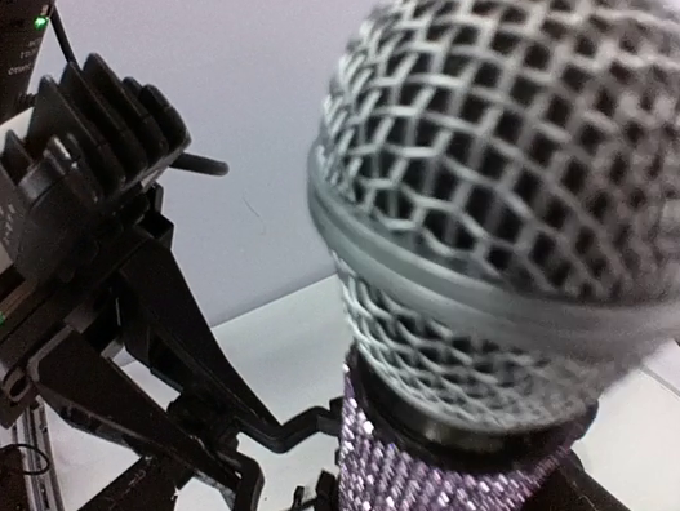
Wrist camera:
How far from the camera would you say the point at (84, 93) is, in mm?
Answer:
63 mm
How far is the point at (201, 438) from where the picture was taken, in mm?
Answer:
136 mm
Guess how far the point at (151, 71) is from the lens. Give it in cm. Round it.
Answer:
42 cm
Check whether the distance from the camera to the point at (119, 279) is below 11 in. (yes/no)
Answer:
yes
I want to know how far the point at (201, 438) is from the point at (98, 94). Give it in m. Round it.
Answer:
0.11 m
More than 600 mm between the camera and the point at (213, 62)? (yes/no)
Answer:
no
